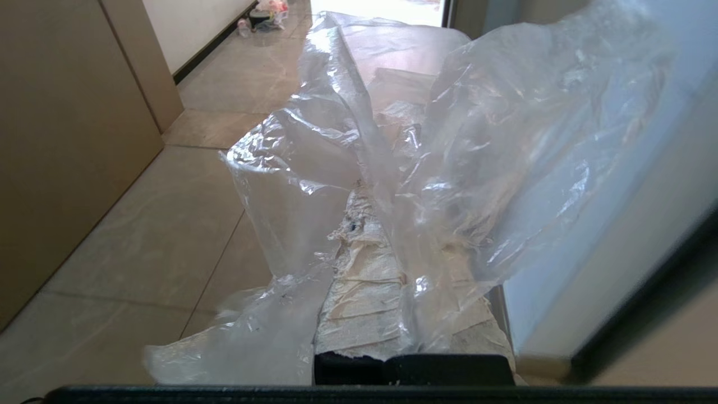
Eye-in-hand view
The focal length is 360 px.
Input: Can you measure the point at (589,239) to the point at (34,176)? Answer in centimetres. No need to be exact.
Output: About 111 cm.
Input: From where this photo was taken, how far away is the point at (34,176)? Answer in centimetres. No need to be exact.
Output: Roughly 83 cm from the viewpoint.
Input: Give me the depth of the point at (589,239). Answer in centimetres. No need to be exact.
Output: Approximately 47 cm.
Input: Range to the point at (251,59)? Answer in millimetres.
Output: Roughly 1825 mm.
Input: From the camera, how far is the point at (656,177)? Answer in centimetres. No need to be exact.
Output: Estimated at 38 cm.
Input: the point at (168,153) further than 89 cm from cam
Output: yes
